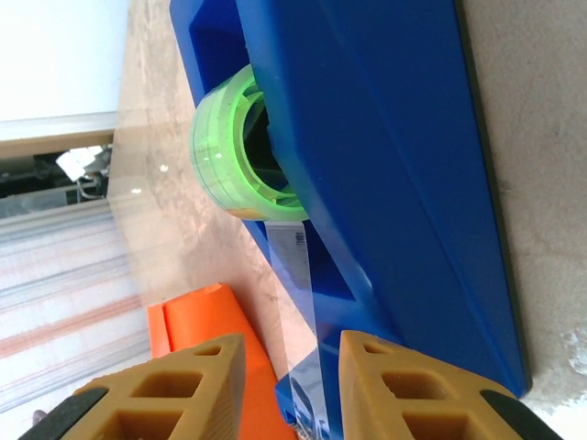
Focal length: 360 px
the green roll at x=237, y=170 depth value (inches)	3.3
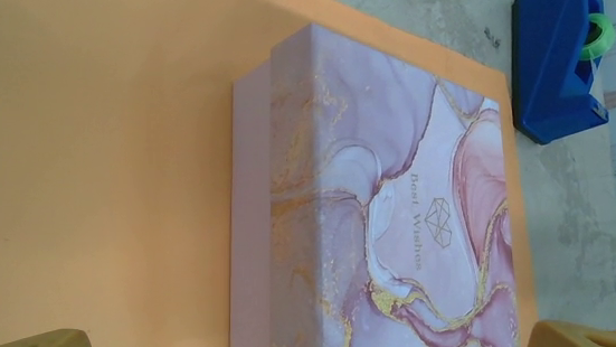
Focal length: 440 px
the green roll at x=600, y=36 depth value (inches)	16.1
